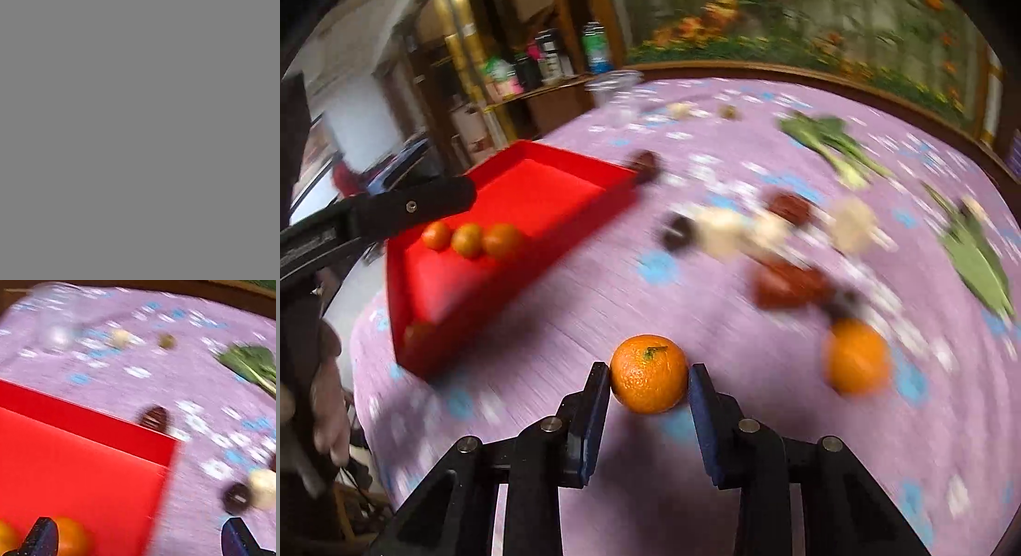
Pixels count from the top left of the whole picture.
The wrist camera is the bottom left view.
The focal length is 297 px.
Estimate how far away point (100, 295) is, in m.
0.58
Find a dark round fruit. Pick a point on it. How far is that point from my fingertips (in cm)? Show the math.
Where the fingertips would meet: at (140, 521), depth ≈ 13.1 cm
Dark round fruit: at (237, 499), depth ≈ 22.5 cm
Ahead = object depth − fingertip depth = 22.5 − 13.1 = 9.4 cm
Right of the fingertips ≈ 7.7 cm
Down from the fingertips ≈ 0.9 cm
Distance = √(ahead² + right² + down²) = √(9.4² + 7.7² + 0.9²) = 12.2 cm
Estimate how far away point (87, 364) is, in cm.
37.2
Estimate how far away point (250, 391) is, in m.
0.37
